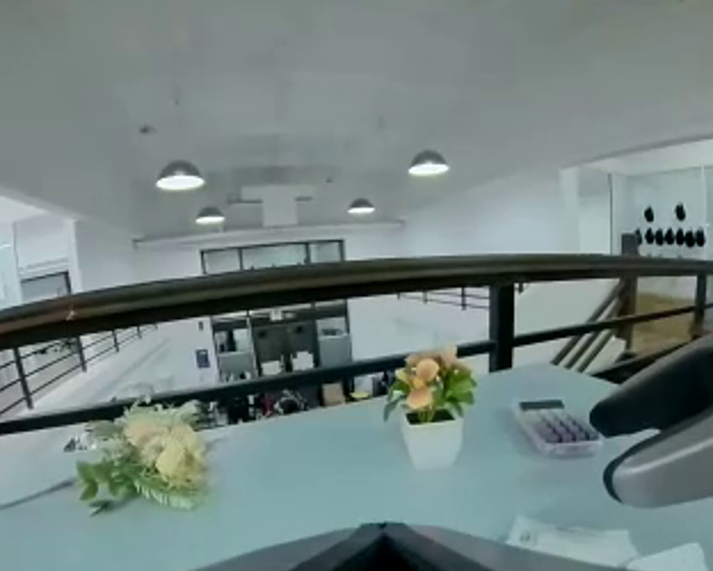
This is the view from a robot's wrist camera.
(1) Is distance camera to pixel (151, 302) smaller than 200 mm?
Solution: no
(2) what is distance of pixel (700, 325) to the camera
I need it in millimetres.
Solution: about 1250 mm
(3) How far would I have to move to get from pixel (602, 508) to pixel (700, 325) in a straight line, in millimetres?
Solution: about 1761 mm
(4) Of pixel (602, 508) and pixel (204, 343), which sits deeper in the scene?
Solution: pixel (204, 343)
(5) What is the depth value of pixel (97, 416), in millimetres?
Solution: about 569 mm
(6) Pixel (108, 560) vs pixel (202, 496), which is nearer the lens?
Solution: pixel (108, 560)
